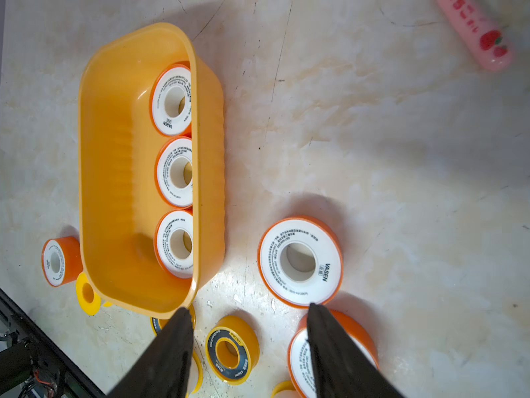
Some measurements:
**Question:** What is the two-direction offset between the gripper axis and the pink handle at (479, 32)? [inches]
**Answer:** Right by 5.9 inches, up by 4.3 inches.

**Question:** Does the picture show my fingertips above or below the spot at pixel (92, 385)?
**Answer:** Above.

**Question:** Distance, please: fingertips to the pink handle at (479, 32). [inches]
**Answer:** About 8.6 inches.

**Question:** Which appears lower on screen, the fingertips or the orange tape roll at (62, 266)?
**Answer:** The fingertips.

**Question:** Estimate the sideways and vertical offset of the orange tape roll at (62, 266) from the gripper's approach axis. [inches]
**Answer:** Left by 11.6 inches, down by 6.4 inches.

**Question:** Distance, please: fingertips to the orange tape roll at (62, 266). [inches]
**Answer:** About 15.4 inches.

